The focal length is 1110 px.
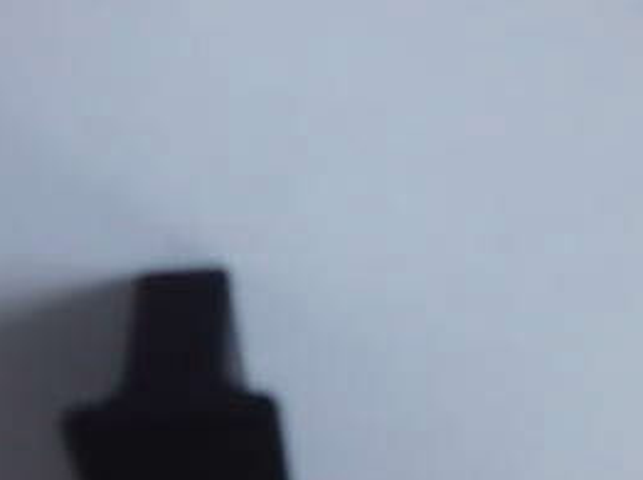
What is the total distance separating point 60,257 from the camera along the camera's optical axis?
9.2cm

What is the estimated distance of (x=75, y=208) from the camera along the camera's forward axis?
0.090m

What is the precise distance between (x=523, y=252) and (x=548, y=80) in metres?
0.016

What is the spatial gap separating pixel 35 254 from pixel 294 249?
21mm

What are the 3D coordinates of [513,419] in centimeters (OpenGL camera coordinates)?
(1.8, -1.7, -10.6)

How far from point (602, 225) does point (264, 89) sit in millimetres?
32

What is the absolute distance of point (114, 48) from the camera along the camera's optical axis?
84mm

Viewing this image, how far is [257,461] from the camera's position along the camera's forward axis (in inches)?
3.28

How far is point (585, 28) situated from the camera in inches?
3.43

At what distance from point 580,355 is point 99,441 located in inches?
1.84

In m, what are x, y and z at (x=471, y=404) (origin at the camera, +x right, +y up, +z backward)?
(0.014, -0.016, -0.105)

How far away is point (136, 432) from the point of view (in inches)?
3.13

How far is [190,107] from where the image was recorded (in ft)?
0.285

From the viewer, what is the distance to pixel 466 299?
0.099 metres

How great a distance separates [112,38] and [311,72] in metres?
0.015

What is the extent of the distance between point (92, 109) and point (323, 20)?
1.9 cm

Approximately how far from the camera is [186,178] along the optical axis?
90 mm

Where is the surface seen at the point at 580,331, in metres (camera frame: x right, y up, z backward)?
(0.024, -0.008, -0.102)
